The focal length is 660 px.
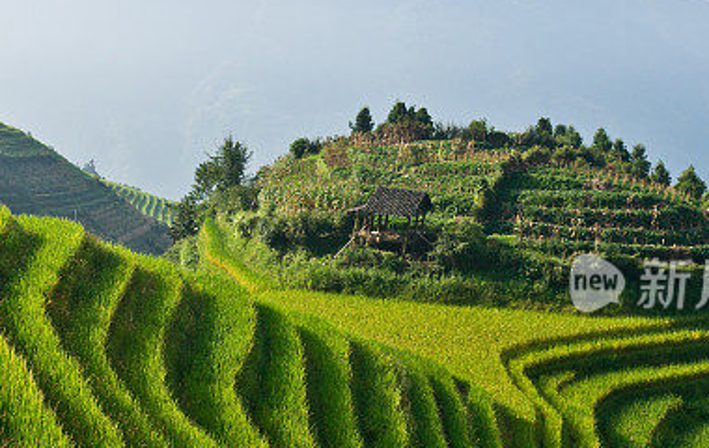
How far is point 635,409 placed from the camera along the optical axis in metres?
24.3

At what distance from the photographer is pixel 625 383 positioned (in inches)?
989

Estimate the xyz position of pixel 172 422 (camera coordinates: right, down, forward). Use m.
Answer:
(-2.62, 2.87, 8.94)

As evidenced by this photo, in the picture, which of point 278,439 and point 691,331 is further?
point 691,331

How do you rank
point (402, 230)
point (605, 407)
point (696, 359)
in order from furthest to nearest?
point (402, 230) > point (696, 359) > point (605, 407)

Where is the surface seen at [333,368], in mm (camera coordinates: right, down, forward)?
(-571, 3466, 15509)

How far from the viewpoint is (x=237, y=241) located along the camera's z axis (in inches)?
1551

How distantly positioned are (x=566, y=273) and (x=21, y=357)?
1057 inches

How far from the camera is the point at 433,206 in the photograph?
37517 mm

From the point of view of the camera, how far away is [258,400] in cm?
1265

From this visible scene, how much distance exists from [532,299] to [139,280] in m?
20.5

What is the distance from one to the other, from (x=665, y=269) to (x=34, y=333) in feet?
94.2

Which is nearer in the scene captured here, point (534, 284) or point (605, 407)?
point (605, 407)

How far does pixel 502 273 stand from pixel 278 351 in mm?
18622

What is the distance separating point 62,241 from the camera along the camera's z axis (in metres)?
13.7

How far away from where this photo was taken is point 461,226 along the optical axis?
3291 cm

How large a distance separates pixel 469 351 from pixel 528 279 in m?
7.73

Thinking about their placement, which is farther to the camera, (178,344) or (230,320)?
(230,320)

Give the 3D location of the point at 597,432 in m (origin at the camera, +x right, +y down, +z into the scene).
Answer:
(7.44, 6.63, 21.83)

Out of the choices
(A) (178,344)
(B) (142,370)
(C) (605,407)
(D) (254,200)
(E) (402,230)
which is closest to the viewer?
(B) (142,370)

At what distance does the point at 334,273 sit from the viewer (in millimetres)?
31973

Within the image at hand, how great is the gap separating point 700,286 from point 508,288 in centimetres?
825

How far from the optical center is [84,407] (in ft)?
23.9
